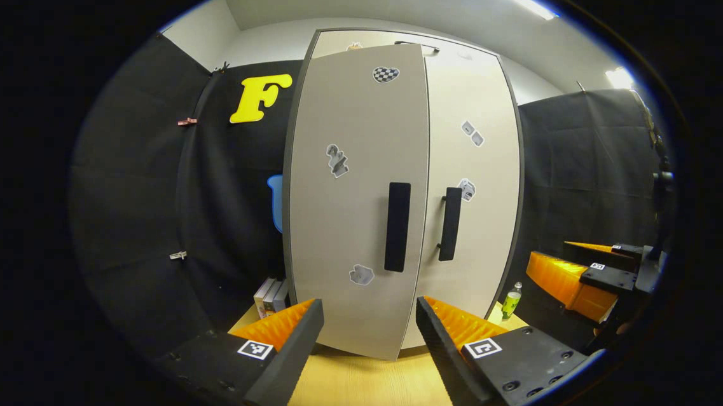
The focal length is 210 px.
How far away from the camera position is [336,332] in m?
0.349

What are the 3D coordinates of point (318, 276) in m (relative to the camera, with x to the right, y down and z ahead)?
(-0.080, 0.152, 0.346)

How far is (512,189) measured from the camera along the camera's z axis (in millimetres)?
326

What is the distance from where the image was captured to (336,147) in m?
0.319

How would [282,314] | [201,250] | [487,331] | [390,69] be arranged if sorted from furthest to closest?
1. [201,250]
2. [390,69]
3. [282,314]
4. [487,331]

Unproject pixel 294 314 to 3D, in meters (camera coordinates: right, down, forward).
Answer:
(-0.047, 0.087, 0.114)

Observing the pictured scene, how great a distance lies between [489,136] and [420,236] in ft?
0.797

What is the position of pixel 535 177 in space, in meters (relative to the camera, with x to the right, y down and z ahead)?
(1.037, -0.179, 0.883)

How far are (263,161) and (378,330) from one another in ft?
2.853

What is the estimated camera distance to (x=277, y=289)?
1.861 feet

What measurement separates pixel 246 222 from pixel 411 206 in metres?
0.838

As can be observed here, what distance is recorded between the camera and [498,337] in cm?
6.1

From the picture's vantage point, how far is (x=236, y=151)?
0.812 metres

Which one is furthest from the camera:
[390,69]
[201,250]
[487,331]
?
[201,250]

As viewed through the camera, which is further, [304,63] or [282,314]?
[304,63]

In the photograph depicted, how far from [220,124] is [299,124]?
79.0 cm

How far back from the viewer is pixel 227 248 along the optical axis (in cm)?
82.5

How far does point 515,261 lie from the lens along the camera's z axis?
3.006ft

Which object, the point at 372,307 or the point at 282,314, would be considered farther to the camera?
the point at 372,307

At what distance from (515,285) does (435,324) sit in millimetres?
750

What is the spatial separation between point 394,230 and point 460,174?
0.482 feet

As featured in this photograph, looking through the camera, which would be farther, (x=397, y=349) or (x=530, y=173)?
(x=530, y=173)

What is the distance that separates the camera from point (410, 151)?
28.4 cm
